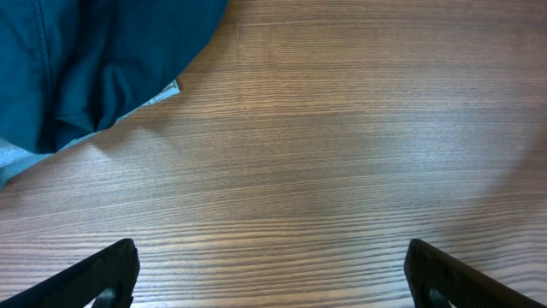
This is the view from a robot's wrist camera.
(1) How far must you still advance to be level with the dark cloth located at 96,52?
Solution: 5.9 in
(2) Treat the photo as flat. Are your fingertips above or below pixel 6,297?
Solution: above
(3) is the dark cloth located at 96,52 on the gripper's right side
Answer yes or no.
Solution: no
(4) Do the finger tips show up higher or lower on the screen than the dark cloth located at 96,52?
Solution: lower
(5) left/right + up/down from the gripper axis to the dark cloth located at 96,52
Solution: left: 5.3 in and up: 2.0 in
